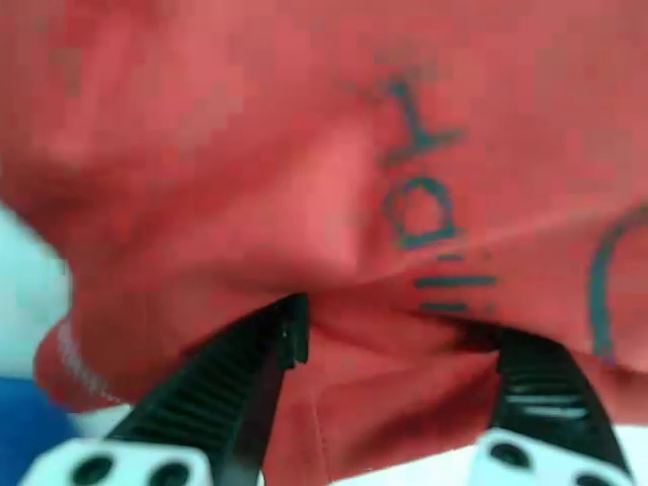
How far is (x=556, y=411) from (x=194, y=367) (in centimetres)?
7.1

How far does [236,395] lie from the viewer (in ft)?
0.30

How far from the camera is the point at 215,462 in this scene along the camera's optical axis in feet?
0.26

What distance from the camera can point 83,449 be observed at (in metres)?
0.07

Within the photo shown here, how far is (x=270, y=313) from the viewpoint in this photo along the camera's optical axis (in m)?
0.12

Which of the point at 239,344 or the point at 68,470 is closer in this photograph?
the point at 68,470

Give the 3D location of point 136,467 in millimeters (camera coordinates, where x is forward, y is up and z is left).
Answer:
(72, -35, 29)

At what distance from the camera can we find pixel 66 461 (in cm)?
7.2

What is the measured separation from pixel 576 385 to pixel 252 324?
0.07 metres

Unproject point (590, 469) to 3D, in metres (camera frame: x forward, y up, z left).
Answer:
(0.070, -0.035, -0.041)

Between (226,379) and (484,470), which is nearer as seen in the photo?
(484,470)

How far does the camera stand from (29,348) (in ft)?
0.43

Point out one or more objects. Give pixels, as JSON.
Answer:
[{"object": "red shirt", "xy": [252, 152]}]

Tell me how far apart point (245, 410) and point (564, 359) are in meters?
0.07

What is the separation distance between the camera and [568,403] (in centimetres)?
8.5

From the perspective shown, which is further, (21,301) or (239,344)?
(21,301)

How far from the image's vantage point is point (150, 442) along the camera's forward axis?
0.263 feet
